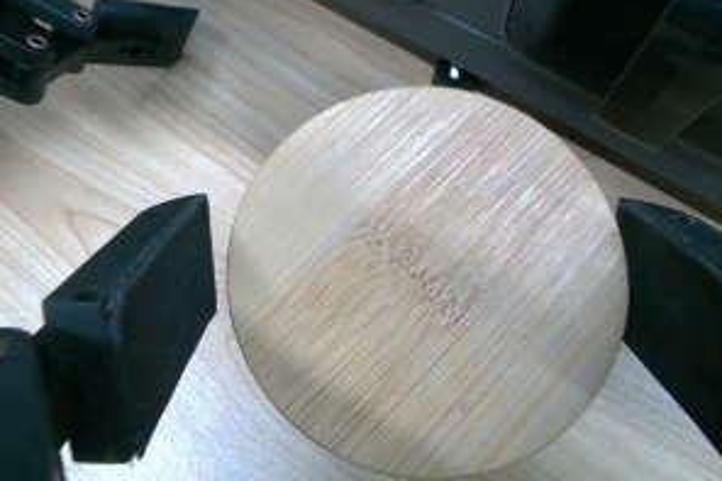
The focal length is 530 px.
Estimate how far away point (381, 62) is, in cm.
20.6
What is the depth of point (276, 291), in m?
0.079
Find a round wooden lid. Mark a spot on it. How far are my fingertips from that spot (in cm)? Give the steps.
Where the fingertips would meet: at (401, 219), depth ~ 11.2 cm
Round wooden lid: at (428, 267), depth ~ 7.9 cm
Forward = object depth - fingertip depth = 7.9 - 11.2 = -3.3 cm
Right of the fingertips ~ 0.1 cm
Down from the fingertips ~ 0.5 cm
Total distance = sqrt(forward**2 + right**2 + down**2) = sqrt((-3.3)**2 + 0.1**2 + 0.5**2) = 3.3 cm
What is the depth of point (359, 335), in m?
0.076
